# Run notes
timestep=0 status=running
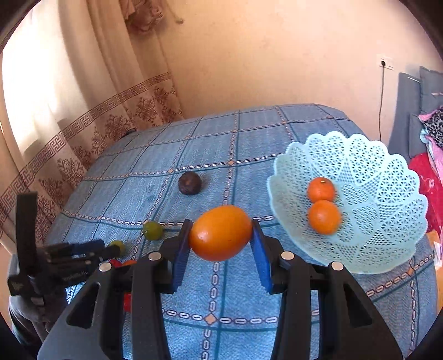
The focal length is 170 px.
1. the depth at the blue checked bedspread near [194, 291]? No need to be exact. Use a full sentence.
Measured from the camera, the blue checked bedspread near [194, 291] is 17 cm away.
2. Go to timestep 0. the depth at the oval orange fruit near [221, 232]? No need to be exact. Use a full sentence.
Along the camera's viewing axis, the oval orange fruit near [221, 232] is 10 cm out.
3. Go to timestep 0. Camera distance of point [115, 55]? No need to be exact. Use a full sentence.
Point [115, 55] appears at a camera distance of 52 cm.
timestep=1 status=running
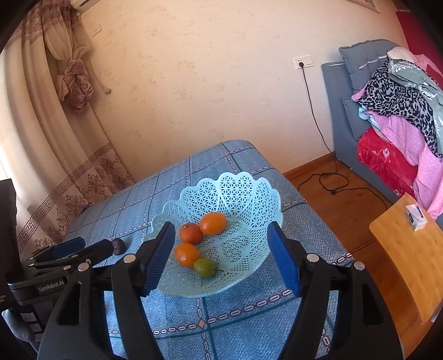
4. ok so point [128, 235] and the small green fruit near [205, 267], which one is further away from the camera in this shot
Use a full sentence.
Of point [128, 235] and the small green fruit near [205, 267], the more remote from the camera is point [128, 235].
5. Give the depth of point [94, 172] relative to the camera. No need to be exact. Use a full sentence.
As far as I can tell, point [94, 172] is 77 cm from the camera.
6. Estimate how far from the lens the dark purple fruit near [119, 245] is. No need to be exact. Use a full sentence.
The estimated depth of the dark purple fruit near [119, 245] from the camera is 32 cm.
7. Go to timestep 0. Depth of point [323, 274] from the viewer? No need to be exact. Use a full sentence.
The estimated depth of point [323, 274] from the camera is 6 cm.
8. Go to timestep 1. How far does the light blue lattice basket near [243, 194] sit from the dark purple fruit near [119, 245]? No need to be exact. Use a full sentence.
Between the dark purple fruit near [119, 245] and the light blue lattice basket near [243, 194], the distance is 30 cm.
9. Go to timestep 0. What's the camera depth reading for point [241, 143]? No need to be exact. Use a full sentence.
The distance from the camera to point [241, 143] comes out to 36 cm.
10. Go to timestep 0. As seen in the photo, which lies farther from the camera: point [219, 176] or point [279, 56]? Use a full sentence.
Checking point [219, 176] against point [279, 56], the farther from the camera turns out to be point [279, 56].
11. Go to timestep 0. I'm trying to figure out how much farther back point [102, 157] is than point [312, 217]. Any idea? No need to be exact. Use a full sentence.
How much farther point [102, 157] is than point [312, 217] from the camera: 33 cm.
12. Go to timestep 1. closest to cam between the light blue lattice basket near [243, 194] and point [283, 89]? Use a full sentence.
The nearer to the camera, of the light blue lattice basket near [243, 194] and point [283, 89], is the light blue lattice basket near [243, 194].
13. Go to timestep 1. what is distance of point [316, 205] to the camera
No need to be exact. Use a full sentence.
Looking through the camera, point [316, 205] is about 109 cm away.
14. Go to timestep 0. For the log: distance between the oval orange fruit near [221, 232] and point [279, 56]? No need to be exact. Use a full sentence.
Taking depth into account, the oval orange fruit near [221, 232] and point [279, 56] are 110 cm apart.
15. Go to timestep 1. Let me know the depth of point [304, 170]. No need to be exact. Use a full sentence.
Relative to the camera, point [304, 170] sits at a depth of 139 cm.
